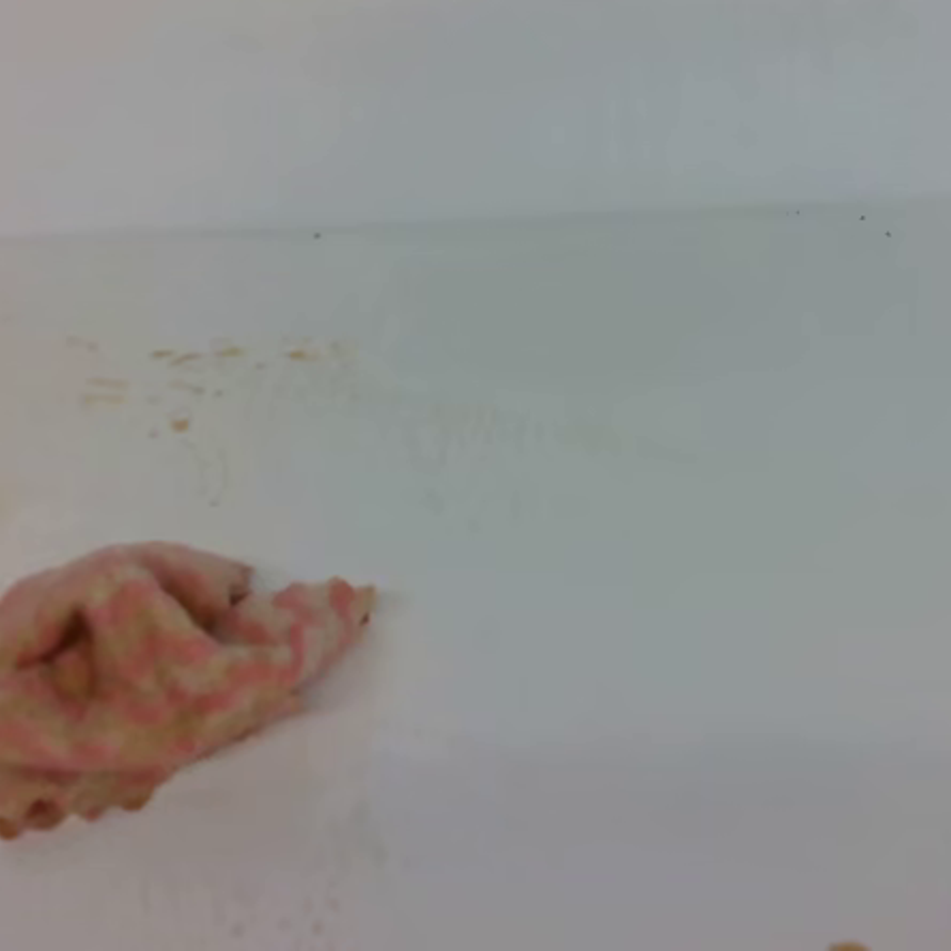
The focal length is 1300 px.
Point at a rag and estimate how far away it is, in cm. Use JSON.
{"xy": [137, 663], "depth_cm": 33.1}
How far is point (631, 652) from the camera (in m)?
0.37
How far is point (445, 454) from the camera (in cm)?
45.1
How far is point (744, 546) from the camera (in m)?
0.41
